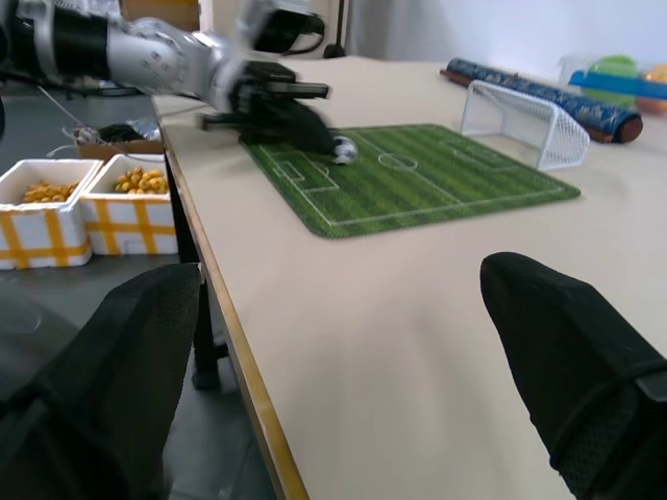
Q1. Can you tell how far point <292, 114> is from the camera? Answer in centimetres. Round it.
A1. Approximately 34cm.

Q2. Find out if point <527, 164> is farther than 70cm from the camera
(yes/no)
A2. No.

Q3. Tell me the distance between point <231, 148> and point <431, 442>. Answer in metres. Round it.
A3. The distance is about 0.30m.

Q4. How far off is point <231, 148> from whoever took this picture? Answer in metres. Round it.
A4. About 0.36m.

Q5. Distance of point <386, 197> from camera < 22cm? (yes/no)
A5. No.

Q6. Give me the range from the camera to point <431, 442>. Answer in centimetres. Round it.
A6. The camera is 13cm from point <431, 442>.

